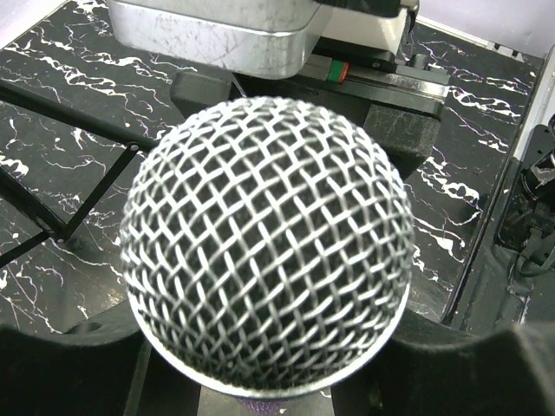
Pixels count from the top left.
**Question:** closest to cam between the spot at 451,277 and the spot at 155,204?
A: the spot at 155,204
B: the spot at 451,277
**Answer:** A

**Question:** If I'm looking through this camera, how far away is the spot at 452,231?
A: 72.9 centimetres
B: 43.8 centimetres
**Answer:** B

**Question:** Give the 3D distance separating the spot at 451,277 and the spot at 107,318.
A: 25.3 centimetres
B: 40.5 centimetres
**Answer:** B

**Question:** Report the depth value at the spot at 378,290.
A: 3.7 centimetres
B: 1.2 centimetres
C: 6.4 centimetres
D: 2.1 centimetres
**Answer:** C

